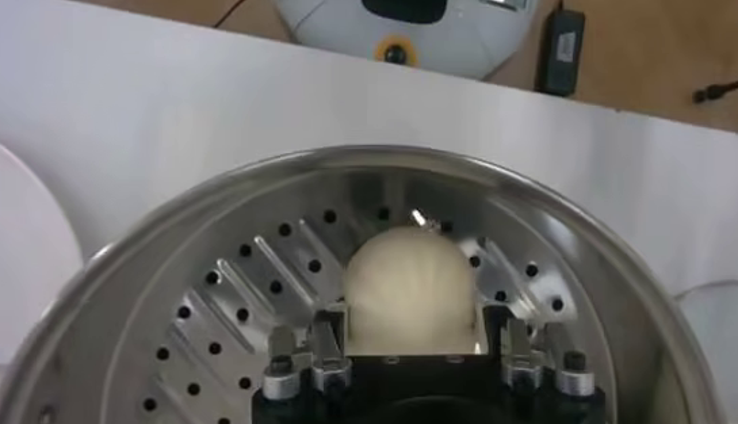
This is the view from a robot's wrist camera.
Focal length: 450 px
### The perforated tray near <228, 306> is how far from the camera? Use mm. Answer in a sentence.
Judging by eye, the perforated tray near <228, 306> is 238 mm from the camera.

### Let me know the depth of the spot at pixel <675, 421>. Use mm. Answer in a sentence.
The camera is separated from the spot at pixel <675, 421> by 192 mm.

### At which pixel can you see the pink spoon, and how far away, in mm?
I can't spot any pink spoon.

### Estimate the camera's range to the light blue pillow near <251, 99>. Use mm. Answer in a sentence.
The camera can't see the light blue pillow from here.

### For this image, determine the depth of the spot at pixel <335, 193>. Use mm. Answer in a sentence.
The spot at pixel <335, 193> sits 231 mm from the camera.

